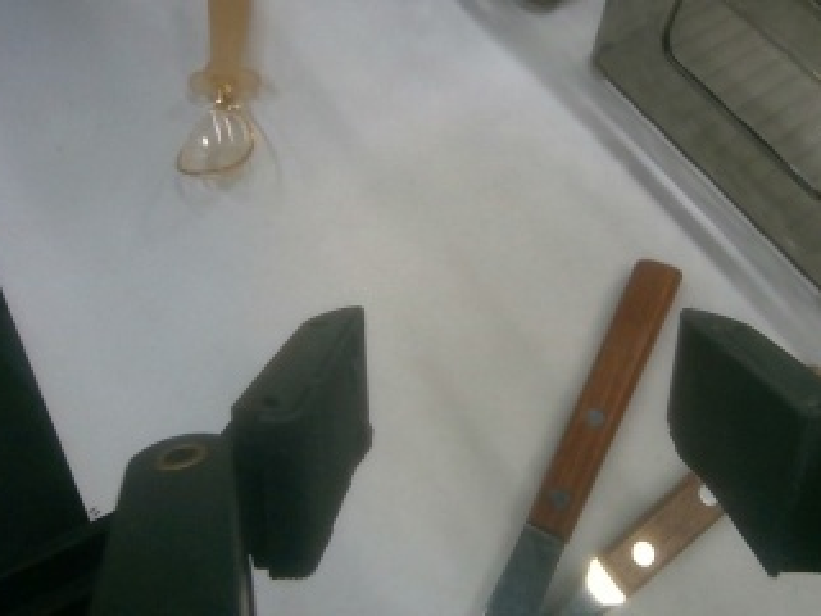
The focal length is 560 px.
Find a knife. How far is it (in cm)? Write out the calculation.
Location: (640, 314)
Edges: (564, 434), (604, 451)
Size in the image = sqrt((604 - 564)^2 + (451 - 434)^2) = 43 px
True size: about 1.3 cm
Distance = focal length * true size / size in the image = 560 * 1.3 / 43 = 16.9 cm
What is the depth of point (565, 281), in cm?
20.1
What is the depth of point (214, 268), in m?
0.198
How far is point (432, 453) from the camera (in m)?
0.176
